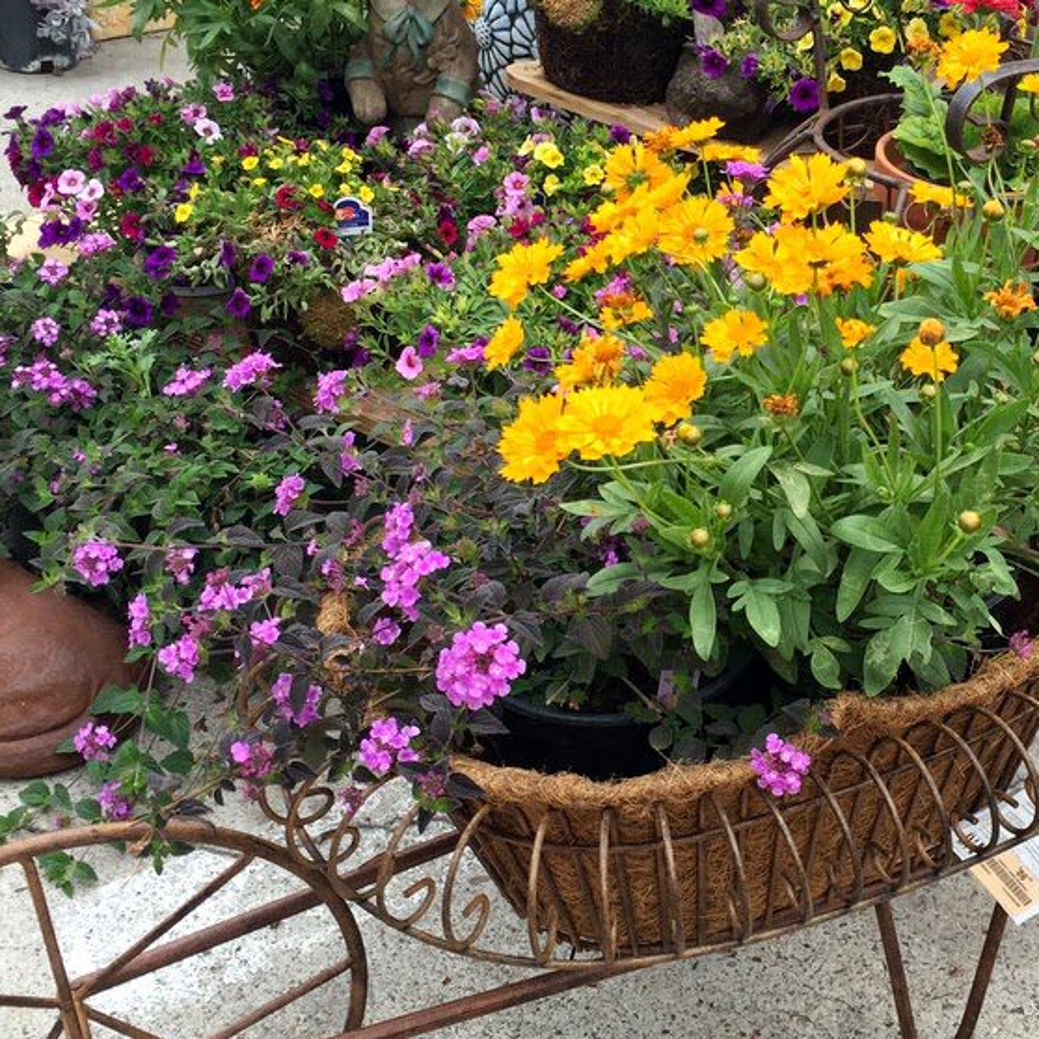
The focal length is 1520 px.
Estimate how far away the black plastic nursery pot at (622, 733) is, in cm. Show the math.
Endpoints: (480, 741), (759, 700)
Real span ≈ 28.4 cm
Apparent span = √((759 − 480)² + (741 − 700)²) = 282 px
Distance from the camera = focal length × real span / apparent span = 1520 × 28.4 / 282 = 153.1 cm
